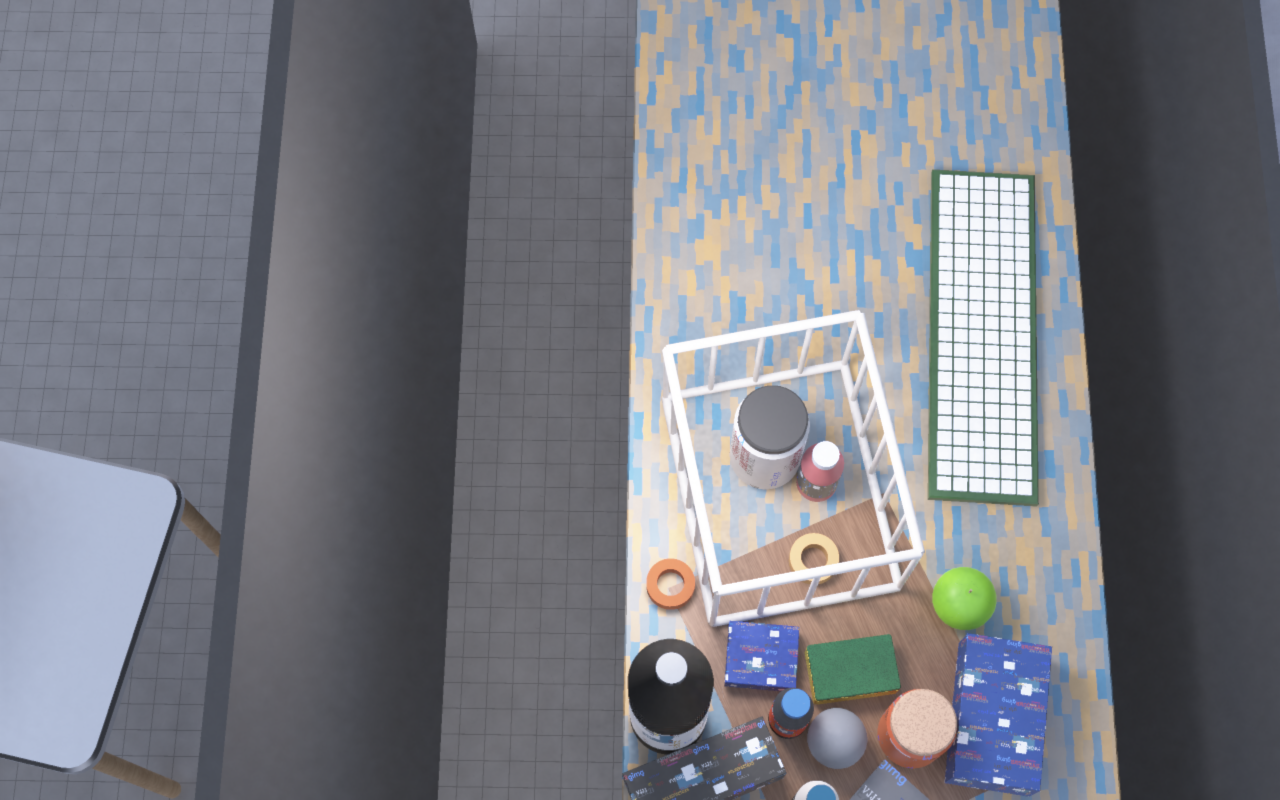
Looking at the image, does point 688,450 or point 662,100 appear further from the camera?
point 662,100

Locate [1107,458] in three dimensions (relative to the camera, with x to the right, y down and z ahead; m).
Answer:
(0.694, 0.087, 2.493)

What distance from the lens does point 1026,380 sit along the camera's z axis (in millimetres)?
2038

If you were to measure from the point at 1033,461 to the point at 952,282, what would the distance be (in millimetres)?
246

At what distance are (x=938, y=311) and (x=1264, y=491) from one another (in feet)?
1.451

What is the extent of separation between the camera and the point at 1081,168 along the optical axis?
2.667 m

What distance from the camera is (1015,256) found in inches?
82.48

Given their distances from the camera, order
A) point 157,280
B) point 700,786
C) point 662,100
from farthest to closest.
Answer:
point 157,280 > point 662,100 > point 700,786

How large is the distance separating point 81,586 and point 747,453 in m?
1.061

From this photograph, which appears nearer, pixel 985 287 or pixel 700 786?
pixel 700 786

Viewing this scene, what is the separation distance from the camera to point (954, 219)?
211.2 centimetres

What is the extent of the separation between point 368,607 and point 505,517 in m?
0.849

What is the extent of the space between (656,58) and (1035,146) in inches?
19.85

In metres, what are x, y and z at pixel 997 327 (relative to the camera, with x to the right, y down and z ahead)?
(0.439, -0.089, 2.061)

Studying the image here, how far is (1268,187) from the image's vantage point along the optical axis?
6.100 feet

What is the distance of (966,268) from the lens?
2.087 meters

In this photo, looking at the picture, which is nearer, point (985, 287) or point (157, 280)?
point (985, 287)

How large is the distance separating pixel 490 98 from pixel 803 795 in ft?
5.793

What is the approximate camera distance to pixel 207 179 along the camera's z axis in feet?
10.221

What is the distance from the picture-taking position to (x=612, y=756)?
276.7 centimetres

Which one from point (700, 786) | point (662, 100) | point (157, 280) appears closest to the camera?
point (700, 786)

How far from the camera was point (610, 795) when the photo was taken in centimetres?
274.6

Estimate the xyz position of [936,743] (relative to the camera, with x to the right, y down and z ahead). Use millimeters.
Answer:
(319, 370, 1810)
